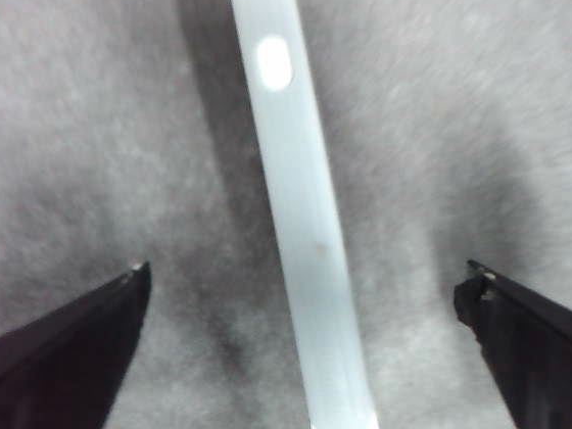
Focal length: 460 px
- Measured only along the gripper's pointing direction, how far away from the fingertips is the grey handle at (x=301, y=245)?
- 1.4cm
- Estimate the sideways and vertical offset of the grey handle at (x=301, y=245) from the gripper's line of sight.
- left: 0.3cm, up: 0.7cm
